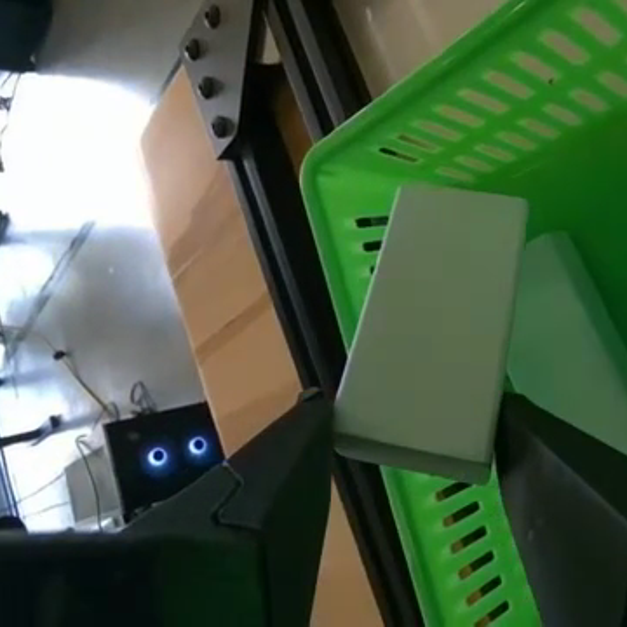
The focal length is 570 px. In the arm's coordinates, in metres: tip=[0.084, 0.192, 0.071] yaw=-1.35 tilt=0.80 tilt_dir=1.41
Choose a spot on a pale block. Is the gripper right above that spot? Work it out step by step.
Pale block: pixel (432, 328)
Spot straight below the gripper: (416, 416)
Offset right in the image ~ 0.003 m
Offset up in the image ~ 0.017 m
Image right, in the arm's axes = (cos(yaw), sin(yaw)) = (cos(-1.35), sin(-1.35)) = (0.219, -0.976)
Image up, in the arm's axes = (-sin(yaw), cos(yaw)) = (0.976, 0.219)
Move = offset right * image right + offset up * image up = 0.003 * (0.219, -0.976) + 0.017 * (0.976, 0.219) = (0.017, 0.001) m
Target = tip + move = (0.084, 0.192) + (0.017, 0.001) = (0.101, 0.193) m
Length of the move = sqrt(0.017**2 + 0.001**2) = 0.017 m
Lined up (within 0.02 m)? 0.017 < 0.02, so yes
